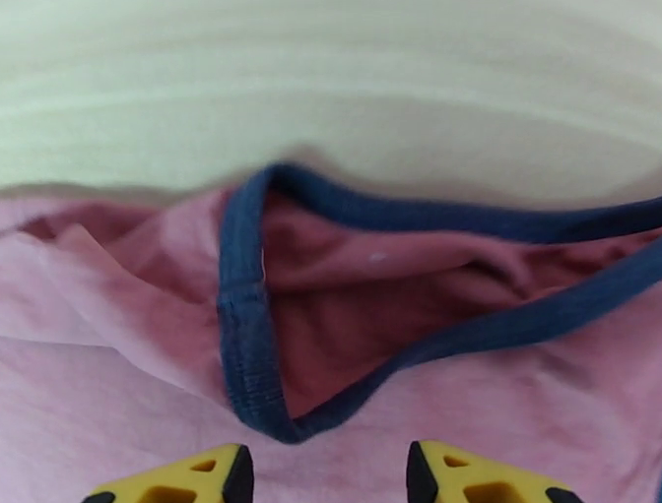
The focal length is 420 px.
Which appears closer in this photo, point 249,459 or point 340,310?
point 249,459

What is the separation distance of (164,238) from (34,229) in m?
0.09

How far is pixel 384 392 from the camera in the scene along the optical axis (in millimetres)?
153

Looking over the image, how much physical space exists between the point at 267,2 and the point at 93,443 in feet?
0.77

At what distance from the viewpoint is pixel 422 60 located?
6.60 inches

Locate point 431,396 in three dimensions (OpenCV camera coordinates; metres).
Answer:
(0.039, 0.056, 0.151)

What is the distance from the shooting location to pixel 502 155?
160mm

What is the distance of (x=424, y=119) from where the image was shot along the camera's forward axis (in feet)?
0.54

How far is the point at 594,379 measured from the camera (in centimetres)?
14.5

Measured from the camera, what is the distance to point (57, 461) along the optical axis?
6.26 inches

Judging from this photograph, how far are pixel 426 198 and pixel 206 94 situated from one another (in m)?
0.11

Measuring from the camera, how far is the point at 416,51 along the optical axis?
0.17 meters

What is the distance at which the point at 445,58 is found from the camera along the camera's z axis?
0.548ft

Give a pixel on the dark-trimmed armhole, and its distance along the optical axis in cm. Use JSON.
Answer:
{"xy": [246, 341], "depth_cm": 14.7}

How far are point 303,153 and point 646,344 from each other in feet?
0.59

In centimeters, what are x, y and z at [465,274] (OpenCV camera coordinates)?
(5.1, 0.9, 15.3)

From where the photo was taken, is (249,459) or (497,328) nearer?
(249,459)

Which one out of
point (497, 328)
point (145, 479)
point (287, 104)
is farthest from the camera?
point (287, 104)
